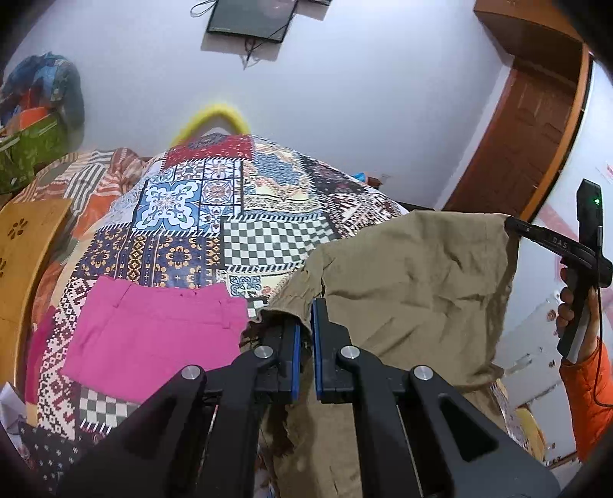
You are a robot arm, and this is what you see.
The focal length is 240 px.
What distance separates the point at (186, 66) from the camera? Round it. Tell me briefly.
The point at (186, 66) sits about 82 centimeters away.
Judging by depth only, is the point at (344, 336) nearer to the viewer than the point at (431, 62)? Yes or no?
yes
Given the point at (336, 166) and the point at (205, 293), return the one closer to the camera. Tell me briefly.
The point at (205, 293) is closer.
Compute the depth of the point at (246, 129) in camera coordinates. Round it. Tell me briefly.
It's 120 centimeters away.
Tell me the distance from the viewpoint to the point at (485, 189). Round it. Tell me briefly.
Estimated at 159 centimeters.
